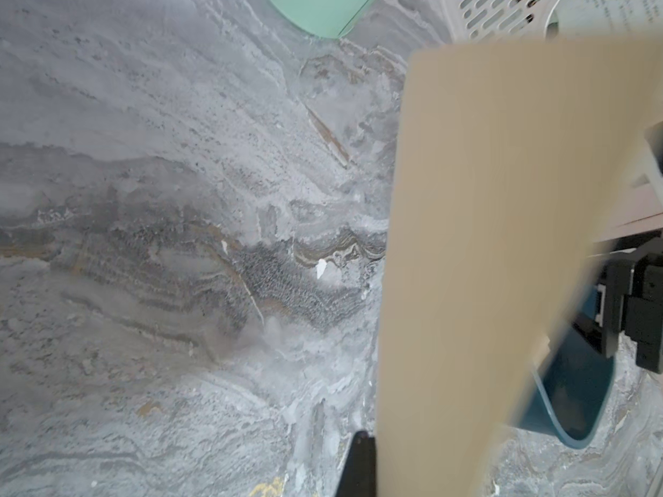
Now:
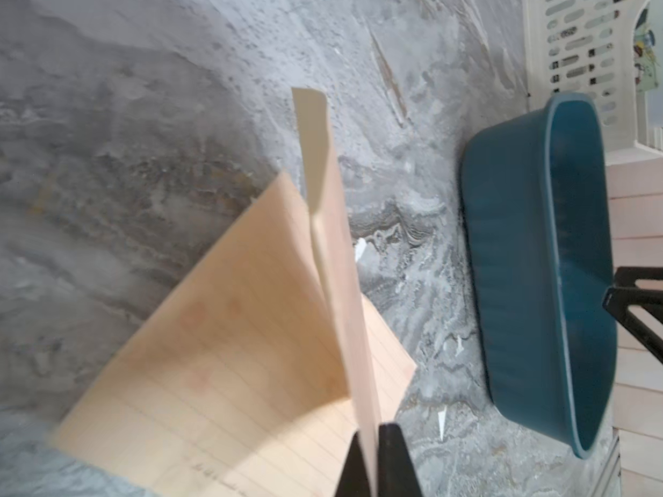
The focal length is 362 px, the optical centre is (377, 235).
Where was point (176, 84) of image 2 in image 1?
[158, 175]
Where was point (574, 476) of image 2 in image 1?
[622, 469]
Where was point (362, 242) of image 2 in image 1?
[323, 262]
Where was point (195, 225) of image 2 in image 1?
[181, 266]
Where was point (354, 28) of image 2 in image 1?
[290, 106]
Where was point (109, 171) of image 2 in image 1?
[119, 239]
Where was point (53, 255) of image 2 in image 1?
[88, 296]
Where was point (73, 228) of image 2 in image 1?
[99, 278]
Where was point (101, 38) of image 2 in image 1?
[107, 159]
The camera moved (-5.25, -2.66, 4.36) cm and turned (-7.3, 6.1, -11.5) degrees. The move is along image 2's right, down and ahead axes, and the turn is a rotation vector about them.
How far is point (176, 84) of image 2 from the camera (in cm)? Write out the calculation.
Same point in image 1: (158, 175)
Lens distortion: small, but non-square pixels can throw off triangulation
Depth by eye ≈ 12.5 cm
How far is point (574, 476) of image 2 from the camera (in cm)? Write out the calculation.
Same point in image 1: (622, 469)
Lens distortion: small, but non-square pixels can throw off triangulation
Depth by eye ≈ 44.8 cm
